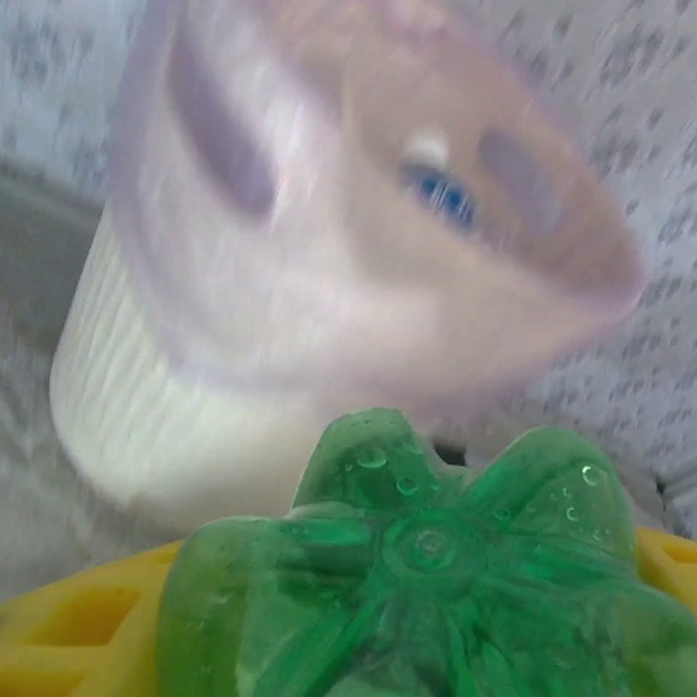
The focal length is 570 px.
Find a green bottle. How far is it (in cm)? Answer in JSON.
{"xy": [410, 580], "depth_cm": 6.4}
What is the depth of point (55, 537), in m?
0.326
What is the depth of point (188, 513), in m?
0.344
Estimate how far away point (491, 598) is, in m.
0.062
